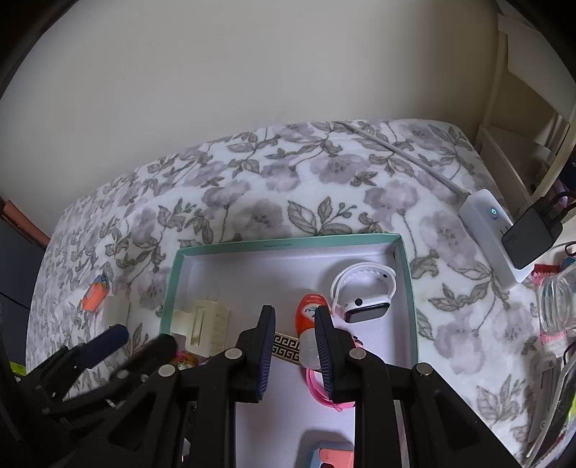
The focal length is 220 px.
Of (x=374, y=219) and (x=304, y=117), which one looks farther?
(x=304, y=117)

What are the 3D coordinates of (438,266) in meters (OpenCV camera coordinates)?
(0.148, 0.013, 0.189)

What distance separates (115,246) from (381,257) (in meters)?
0.408

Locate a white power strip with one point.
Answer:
(493,234)

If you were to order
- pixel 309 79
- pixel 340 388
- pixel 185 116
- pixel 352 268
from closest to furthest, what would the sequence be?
pixel 340 388 < pixel 352 268 < pixel 309 79 < pixel 185 116

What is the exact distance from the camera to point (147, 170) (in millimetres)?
388

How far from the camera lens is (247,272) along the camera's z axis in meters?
0.224

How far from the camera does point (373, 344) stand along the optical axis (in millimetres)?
170

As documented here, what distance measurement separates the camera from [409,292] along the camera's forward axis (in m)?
0.161

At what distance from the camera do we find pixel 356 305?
15.6 centimetres

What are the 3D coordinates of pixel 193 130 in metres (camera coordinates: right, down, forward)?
(-0.192, -0.240, 0.353)

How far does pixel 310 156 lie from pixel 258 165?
0.245ft

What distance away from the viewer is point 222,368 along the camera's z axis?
69 millimetres

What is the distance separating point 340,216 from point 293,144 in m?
0.151

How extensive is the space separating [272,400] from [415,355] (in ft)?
0.412

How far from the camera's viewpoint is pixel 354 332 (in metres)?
0.178

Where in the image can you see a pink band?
[320, 389]

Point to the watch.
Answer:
(364,293)

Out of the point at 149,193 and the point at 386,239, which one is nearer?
the point at 386,239

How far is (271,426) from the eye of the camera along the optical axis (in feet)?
0.498
